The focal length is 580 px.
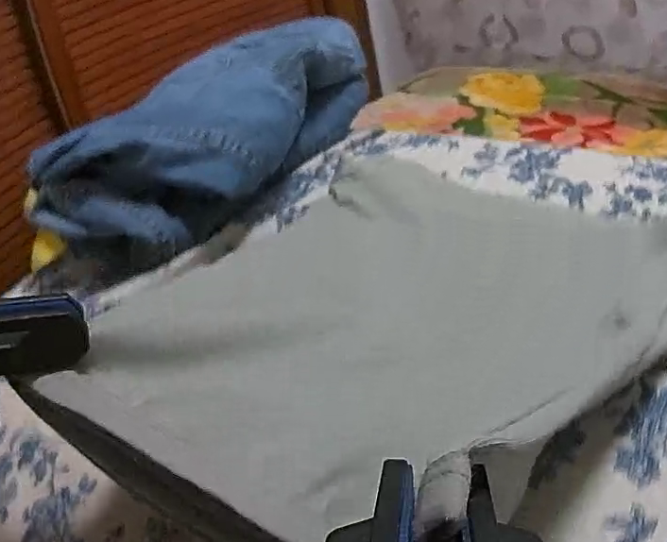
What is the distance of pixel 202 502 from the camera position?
14.1 cm

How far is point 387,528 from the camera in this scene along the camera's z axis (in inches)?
3.54

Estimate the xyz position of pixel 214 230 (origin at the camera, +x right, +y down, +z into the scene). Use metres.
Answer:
(-0.081, -0.028, 0.390)

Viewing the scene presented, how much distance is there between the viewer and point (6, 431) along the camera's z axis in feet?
0.934

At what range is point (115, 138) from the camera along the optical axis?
1.173 ft

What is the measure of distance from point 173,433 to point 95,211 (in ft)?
0.821

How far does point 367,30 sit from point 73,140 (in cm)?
216.9

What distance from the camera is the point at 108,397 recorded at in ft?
0.551

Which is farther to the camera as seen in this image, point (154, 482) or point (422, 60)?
point (422, 60)

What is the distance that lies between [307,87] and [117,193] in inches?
6.94

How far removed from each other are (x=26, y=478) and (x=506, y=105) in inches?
48.62

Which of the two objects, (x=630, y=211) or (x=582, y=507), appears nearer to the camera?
(x=582, y=507)

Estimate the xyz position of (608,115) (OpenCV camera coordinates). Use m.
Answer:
(0.585, -0.353, 1.137)

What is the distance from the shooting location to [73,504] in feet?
0.756

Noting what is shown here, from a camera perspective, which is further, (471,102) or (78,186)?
(471,102)

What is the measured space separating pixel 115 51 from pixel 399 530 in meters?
1.054

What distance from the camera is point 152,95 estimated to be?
44.6 centimetres

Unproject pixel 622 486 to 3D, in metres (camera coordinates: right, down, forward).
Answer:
(0.099, 0.074, 0.173)

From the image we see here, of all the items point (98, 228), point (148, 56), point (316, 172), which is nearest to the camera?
point (98, 228)

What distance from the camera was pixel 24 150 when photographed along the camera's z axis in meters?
0.894

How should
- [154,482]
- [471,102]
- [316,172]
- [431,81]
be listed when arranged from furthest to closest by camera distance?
1. [431,81]
2. [471,102]
3. [316,172]
4. [154,482]

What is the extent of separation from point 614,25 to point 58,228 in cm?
199.9

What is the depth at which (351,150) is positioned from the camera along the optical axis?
0.482 m
